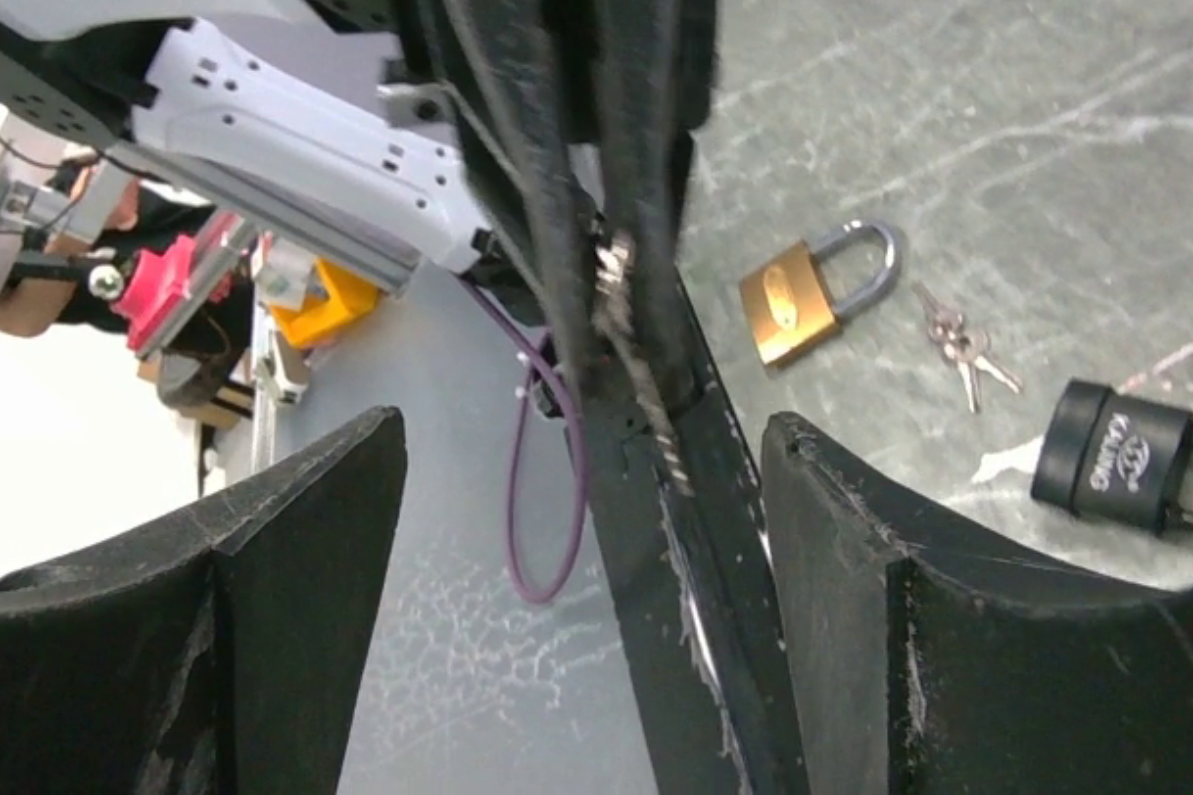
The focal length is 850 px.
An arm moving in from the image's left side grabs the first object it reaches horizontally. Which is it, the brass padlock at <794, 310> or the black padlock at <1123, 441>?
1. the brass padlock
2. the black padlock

1

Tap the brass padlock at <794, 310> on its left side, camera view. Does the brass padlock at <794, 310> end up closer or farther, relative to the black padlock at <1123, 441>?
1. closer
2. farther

1

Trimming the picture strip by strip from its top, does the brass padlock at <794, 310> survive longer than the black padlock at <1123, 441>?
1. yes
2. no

2

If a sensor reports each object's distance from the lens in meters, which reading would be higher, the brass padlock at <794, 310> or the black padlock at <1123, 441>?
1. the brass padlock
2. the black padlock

1

